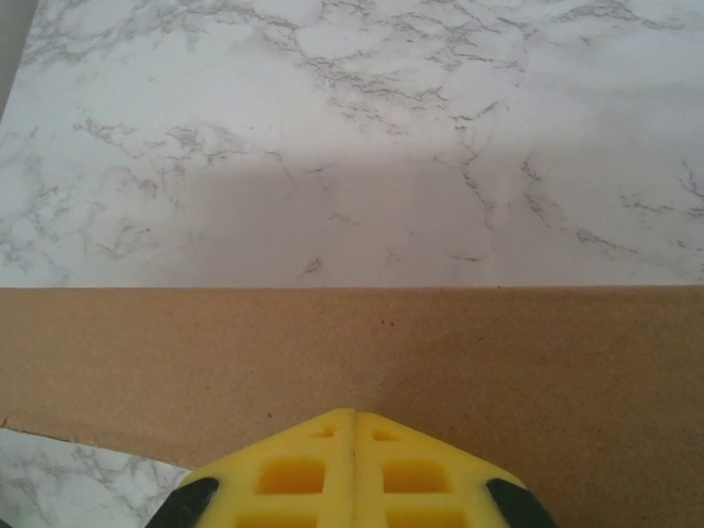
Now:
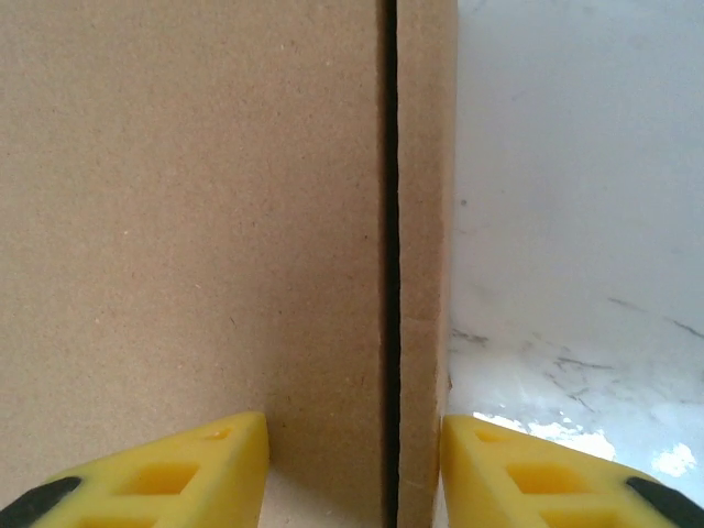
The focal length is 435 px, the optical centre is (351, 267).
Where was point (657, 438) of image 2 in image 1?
out of view
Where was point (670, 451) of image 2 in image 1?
out of view
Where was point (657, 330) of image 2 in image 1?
out of view
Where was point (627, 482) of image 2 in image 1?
on the gripper
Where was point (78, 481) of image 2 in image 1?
on the gripper
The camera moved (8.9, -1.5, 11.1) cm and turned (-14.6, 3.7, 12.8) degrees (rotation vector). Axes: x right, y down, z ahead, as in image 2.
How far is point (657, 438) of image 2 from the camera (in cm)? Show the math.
Same point in image 1: out of view, so can't triangulate
Depth ≈ 11.3 cm
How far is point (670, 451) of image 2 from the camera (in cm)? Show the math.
Same point in image 1: out of view, so can't triangulate
Depth ≈ 11.3 cm
